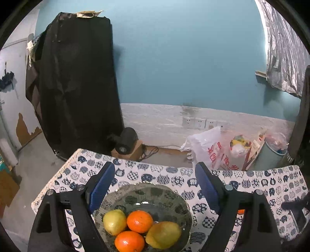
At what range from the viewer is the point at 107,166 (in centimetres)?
10.1

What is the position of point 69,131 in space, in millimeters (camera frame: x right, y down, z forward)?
(-477, 2, 543)

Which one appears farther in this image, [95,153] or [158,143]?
[158,143]

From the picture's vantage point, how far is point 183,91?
74.7 centimetres

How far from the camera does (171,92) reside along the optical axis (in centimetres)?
77.4

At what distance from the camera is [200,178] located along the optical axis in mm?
99

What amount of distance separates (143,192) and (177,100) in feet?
2.09

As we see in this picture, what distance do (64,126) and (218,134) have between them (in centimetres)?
97.2

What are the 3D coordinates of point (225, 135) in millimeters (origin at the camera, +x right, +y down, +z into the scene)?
(536, 38, 781)

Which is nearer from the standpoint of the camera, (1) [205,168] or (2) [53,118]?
(1) [205,168]

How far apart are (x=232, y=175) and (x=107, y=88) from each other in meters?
0.86

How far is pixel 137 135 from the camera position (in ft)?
3.40

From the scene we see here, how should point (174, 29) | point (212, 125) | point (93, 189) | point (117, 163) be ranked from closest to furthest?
point (93, 189), point (117, 163), point (174, 29), point (212, 125)

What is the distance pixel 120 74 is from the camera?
79.9cm

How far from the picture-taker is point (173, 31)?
21.69 inches

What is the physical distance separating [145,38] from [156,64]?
0.660 ft

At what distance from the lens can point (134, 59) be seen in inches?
28.12
